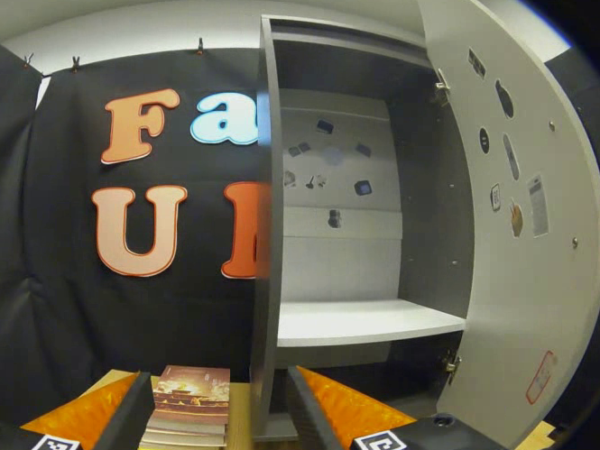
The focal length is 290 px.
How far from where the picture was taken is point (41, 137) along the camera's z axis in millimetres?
676

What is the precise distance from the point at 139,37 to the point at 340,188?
3.253 feet

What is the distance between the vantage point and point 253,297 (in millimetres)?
763

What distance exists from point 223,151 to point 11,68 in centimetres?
99.9

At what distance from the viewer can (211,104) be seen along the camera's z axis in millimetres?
837

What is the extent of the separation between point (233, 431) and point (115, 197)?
78.1cm

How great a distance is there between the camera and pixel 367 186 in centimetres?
66.7

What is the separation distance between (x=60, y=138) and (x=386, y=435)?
3.665 feet

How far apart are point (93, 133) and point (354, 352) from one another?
3.470ft

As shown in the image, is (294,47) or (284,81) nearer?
(294,47)

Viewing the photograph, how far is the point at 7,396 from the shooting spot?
40.7 cm

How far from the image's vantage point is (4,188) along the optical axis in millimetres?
563

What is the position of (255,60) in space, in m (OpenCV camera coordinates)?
(-0.112, -0.679, 0.900)

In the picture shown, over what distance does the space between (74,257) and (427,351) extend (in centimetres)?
99.6

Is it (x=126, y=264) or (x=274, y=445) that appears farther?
(x=126, y=264)

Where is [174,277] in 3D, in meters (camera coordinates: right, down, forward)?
(-0.339, 0.163, 0.735)

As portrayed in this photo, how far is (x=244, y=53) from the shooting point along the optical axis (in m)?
0.892

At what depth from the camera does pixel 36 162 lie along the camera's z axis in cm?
66.6

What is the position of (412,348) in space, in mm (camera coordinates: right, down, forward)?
(258, 281, 536)

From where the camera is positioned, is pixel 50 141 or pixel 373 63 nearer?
pixel 373 63

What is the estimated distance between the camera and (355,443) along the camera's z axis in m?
0.070
